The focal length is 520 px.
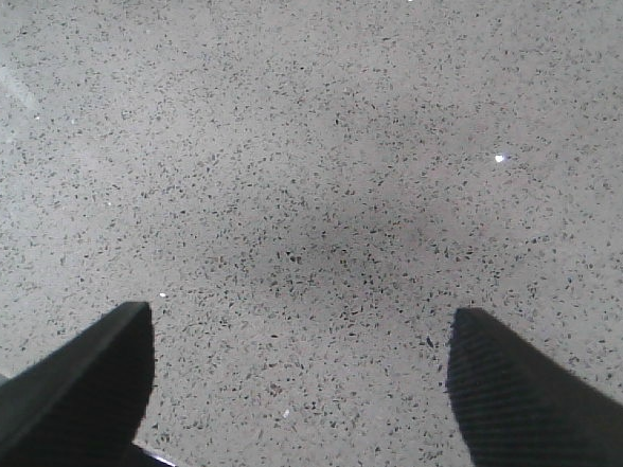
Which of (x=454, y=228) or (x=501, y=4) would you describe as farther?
(x=501, y=4)

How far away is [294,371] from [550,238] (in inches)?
6.25

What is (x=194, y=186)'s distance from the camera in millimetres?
314

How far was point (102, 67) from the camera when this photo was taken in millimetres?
347

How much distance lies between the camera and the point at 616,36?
337 mm

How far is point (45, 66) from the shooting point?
1.144 feet

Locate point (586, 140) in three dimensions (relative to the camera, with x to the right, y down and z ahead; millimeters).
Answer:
(163, -56, 314)

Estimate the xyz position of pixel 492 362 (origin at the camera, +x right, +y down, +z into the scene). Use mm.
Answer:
(33, 24, 97)

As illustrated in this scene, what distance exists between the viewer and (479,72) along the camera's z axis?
332 mm

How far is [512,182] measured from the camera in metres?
0.306

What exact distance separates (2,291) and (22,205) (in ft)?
0.173

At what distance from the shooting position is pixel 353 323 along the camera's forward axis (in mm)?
283

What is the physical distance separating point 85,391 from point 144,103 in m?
0.284

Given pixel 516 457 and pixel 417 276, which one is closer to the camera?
pixel 516 457

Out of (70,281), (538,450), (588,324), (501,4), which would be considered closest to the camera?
(538,450)

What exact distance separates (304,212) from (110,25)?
0.195 metres

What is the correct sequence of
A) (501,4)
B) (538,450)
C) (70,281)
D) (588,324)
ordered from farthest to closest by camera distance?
(501,4), (70,281), (588,324), (538,450)

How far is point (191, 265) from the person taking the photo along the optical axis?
297 millimetres

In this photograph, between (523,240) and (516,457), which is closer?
(516,457)

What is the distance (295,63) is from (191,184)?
10.7 centimetres

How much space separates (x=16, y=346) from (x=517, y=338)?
0.907 ft

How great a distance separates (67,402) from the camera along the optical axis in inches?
3.05

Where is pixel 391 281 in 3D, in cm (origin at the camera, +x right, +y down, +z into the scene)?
(4.4, 2.6, 29.0)
